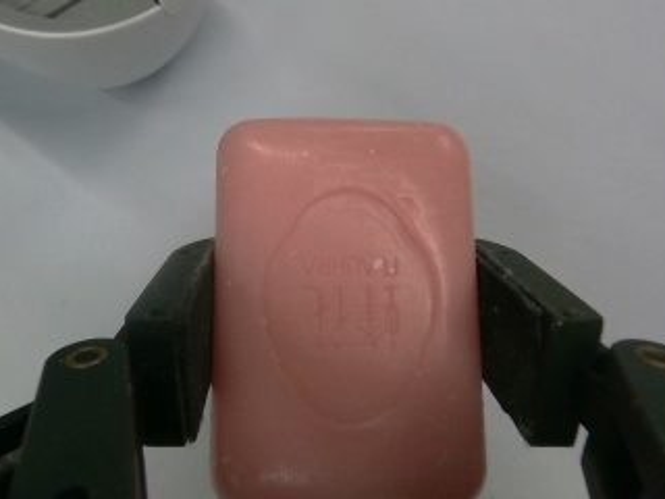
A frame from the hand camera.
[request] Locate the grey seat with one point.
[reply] There isn't a grey seat in this view.
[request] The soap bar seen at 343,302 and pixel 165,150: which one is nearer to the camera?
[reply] The closer one is the soap bar seen at 343,302.
